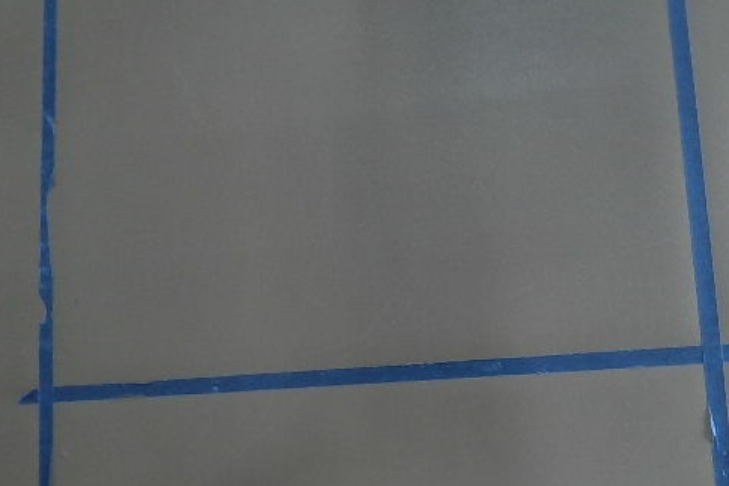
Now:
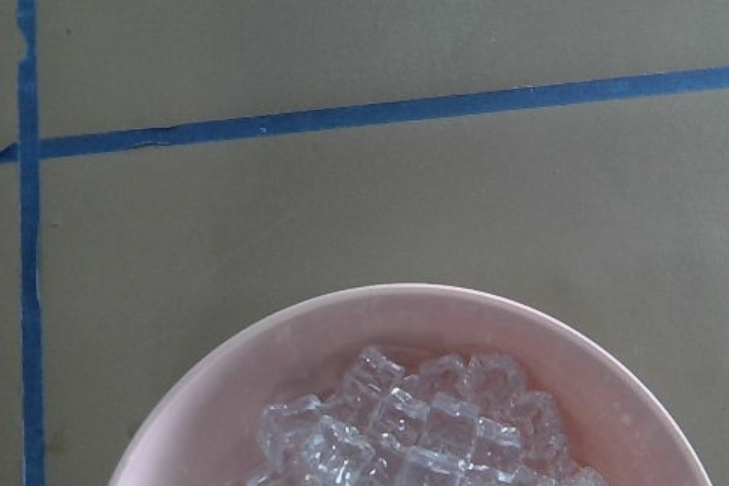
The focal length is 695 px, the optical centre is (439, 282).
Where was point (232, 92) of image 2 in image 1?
[193, 357]
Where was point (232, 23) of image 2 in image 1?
[195, 300]
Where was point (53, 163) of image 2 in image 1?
[62, 406]
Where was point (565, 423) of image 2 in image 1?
out of view
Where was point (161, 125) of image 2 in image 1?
[140, 381]
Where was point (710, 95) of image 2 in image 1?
[566, 378]
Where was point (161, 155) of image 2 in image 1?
[140, 405]
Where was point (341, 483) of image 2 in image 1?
out of view
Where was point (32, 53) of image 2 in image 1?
[49, 317]
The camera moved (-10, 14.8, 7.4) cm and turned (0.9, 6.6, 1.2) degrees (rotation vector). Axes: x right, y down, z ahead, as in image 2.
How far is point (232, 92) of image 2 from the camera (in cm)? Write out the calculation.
In image 1: (193, 357)
Lens distortion: small
Corrected for the turn = (193, 357) rotated by (-0.9, -6.6, -1.2) degrees = (100, 378)
Parallax in y = 378 - 92 = 286 px
Pixels from centre = 378 - 282 = 96 px
Depth = (focal length · move down - pixels from centre · move ahead) / parallax = (695 · 14.8 - 96 · 7.4) / 286 = (10286 - 710.4) / 286 = 9575.6 / 286 = 33.5 cm
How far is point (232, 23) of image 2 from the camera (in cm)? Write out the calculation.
In image 1: (195, 300)
Lens distortion: small
Corrected for the turn = (195, 300) rotated by (-0.9, -6.6, -1.2) degrees = (101, 318)
Parallax in y = 318 - 23 = 295 px
Pixels from centre = 318 - 282 = 36 px
Depth = (focal length · move down - pixels from centre · move ahead) / parallax = (695 · 14.8 - 36 · 7.4) / 295 = (10286 - 266.4) / 295 = 10019.6 / 295 = 34.0 cm
